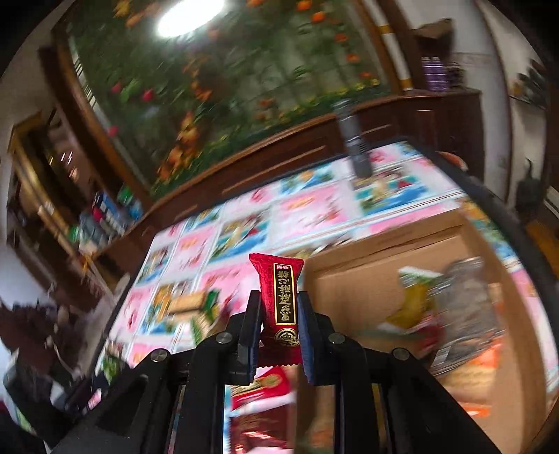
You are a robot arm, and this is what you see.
* **the surface at column 400, row 128 depth (from camera) (cm):** 97
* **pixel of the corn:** Corn not found
